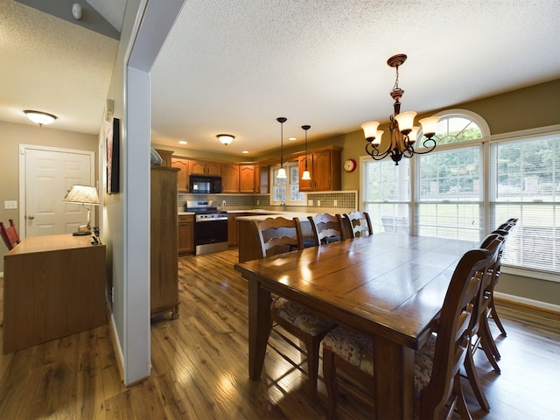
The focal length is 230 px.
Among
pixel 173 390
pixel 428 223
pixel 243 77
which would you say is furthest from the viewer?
pixel 428 223

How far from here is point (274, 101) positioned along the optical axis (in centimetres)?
298

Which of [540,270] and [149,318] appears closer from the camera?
[149,318]

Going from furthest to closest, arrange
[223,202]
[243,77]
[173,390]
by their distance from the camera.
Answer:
[223,202] → [243,77] → [173,390]

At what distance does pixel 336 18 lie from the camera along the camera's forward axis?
1620 millimetres

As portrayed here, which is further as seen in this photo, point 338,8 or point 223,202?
point 223,202

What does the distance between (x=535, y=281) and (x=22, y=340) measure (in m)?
4.99

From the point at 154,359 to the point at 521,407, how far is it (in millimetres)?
2367

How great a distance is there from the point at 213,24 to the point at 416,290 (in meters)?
2.14

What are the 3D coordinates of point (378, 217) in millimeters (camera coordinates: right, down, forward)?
(1707, 129, 4004)

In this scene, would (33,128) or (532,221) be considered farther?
(33,128)

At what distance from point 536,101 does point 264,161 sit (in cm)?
457

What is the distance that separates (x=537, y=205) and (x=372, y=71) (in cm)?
240

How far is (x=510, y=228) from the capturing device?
154cm

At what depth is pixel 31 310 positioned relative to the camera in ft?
6.21

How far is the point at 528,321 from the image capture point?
2289 millimetres

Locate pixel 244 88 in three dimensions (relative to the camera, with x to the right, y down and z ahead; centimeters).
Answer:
(-41, -139, 264)

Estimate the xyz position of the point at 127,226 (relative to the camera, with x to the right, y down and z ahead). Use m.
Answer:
(-0.96, 0.10, 1.45)

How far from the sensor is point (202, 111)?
330 centimetres

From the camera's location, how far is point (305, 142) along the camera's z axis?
493 centimetres

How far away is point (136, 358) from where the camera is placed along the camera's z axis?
149cm

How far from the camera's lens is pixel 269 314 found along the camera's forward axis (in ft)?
4.95

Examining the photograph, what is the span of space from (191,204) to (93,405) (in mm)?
4459
